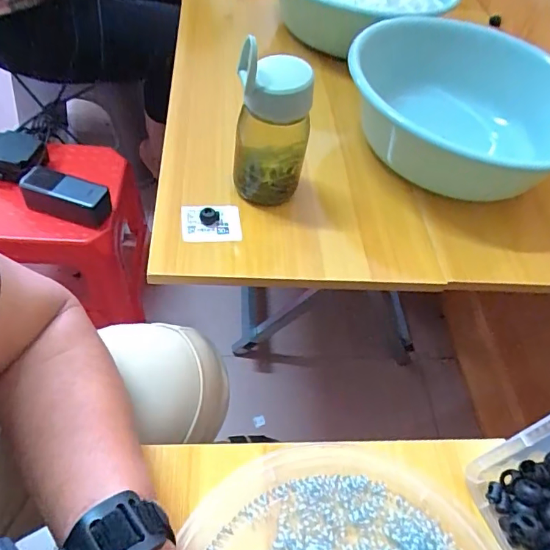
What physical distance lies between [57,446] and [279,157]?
33.1cm

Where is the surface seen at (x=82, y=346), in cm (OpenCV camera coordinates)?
(-13.0, 4.8, 31.6)

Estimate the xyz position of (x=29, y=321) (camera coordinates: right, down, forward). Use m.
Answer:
(-0.158, 0.030, 0.303)

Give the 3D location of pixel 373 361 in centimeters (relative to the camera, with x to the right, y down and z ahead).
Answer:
(21.0, 18.4, 100.1)

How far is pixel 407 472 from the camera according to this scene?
34.4 centimetres

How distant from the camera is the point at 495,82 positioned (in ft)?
2.027

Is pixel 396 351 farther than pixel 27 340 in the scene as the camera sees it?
Yes

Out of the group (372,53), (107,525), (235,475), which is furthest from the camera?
(372,53)

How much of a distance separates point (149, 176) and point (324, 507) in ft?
3.125

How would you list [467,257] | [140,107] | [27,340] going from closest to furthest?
[27,340], [467,257], [140,107]

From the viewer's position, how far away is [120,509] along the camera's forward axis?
0.239 meters

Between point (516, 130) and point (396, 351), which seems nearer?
point (516, 130)

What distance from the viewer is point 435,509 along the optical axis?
13.17 inches

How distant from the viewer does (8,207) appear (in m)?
0.755

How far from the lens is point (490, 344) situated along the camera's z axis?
37.29 inches

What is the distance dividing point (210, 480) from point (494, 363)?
799 mm

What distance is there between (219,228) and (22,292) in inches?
8.09

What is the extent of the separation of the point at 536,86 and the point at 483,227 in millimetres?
182

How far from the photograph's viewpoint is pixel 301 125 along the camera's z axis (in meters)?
0.450

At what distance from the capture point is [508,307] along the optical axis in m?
0.904

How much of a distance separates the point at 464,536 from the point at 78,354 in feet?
0.960

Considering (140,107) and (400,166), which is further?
(140,107)

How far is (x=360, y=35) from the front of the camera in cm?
59.4
